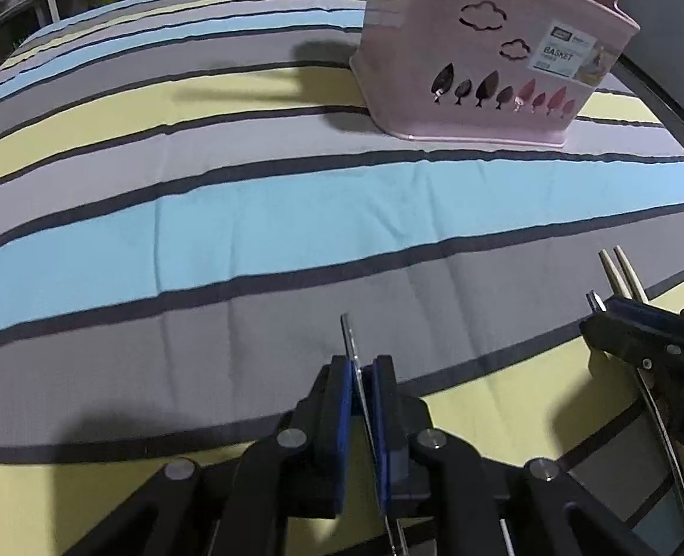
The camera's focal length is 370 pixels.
The actual distance between point column 72, row 444 and point column 583, row 514 is close to one hundred fifty-two millimetres.
The actual distance between point column 572, row 97 and point column 116, row 495 is close to three hundred millimetres.
The actual distance between point column 457, row 29 and point column 397, row 141 is close to sixty-six millimetres.
The z-distance from the camera to point column 572, row 97 is one hundred seventy-two millimetres.
The estimated depth of point column 88, row 265 from the camera is one hundred twenty-five millimetres.
